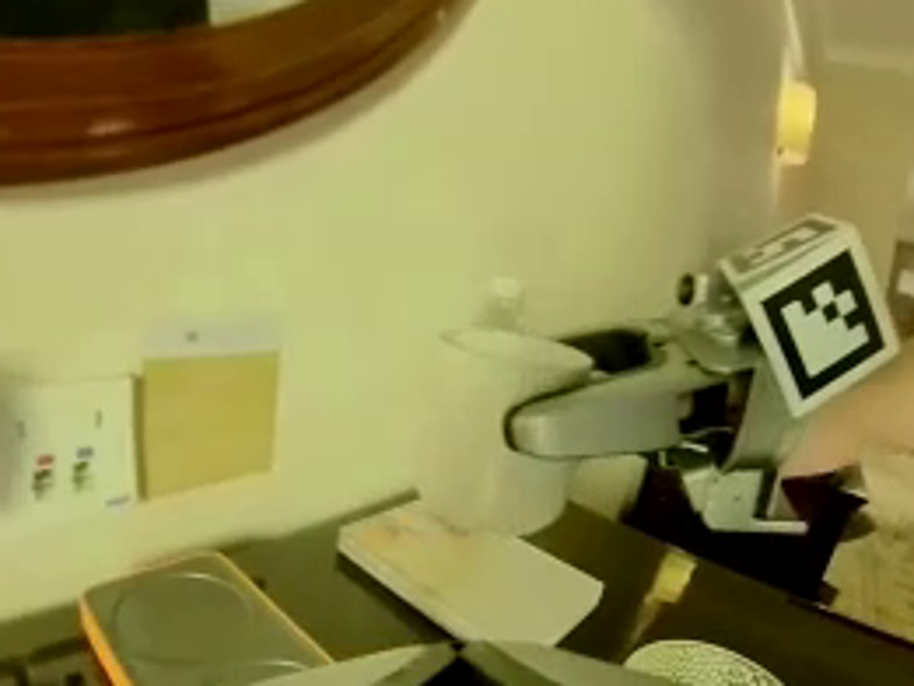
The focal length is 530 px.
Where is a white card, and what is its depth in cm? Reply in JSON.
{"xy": [471, 579], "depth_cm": 36.5}
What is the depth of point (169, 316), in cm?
30.0
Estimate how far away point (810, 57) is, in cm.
246.0
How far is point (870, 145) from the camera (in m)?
3.098
